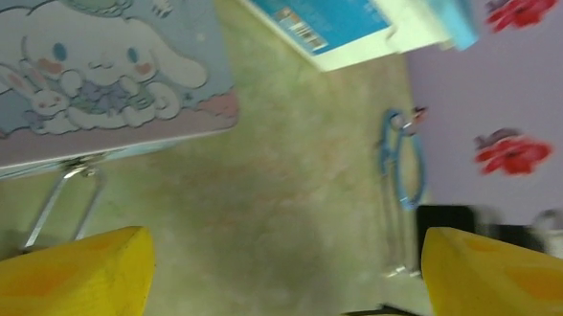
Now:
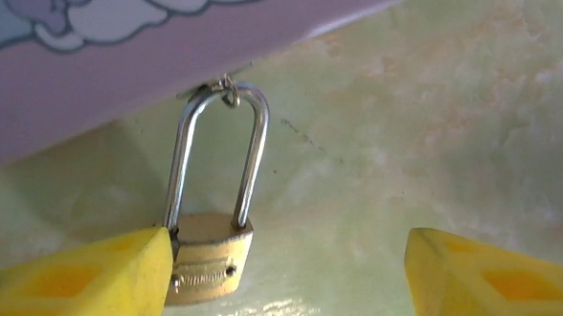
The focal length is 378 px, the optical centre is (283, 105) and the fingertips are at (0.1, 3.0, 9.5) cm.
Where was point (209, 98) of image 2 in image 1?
[75, 170]
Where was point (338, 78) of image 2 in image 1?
[151, 181]
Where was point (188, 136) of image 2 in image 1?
[54, 192]
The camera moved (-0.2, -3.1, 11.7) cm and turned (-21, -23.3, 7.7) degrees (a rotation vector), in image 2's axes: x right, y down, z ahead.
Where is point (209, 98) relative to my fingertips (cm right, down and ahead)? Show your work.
In image 1: (75, 170)
Lens distortion: too large to triangulate
Estimated depth: about 9.3 cm
Right of the camera = (x - centre x) * depth / focal length = (209 - 283) * 9.3 / 378 = -1.8 cm
Down from the camera = (y - centre y) * depth / focal length = (98 - 105) * 9.3 / 378 = -0.2 cm
From the fingertips = (right, down, depth) - fingertips = (-1.8, -0.2, 9.3) - (0.1, 3.0, 9.5) = (-1.9, -3.2, -0.2) cm
Would the fingertips close on that exact spot? no
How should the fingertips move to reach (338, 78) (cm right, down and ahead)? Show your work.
In image 1: (151, 181)
Lens distortion: small, but the shift is too small to rely on once the turn is undone
Estimated depth: about 16.0 cm
Right of the camera = (x - centre x) * depth / focal length = (338 - 283) * 16.0 / 378 = 2.3 cm
Down from the camera = (y - centre y) * depth / focal length = (78 - 105) * 16.0 / 378 = -1.1 cm
From the fingertips = (right, down, depth) - fingertips = (2.3, -1.1, 16.0) - (0.1, 3.0, 9.5) = (2.2, -4.1, 6.5) cm
Would the fingertips close on that exact spot? no
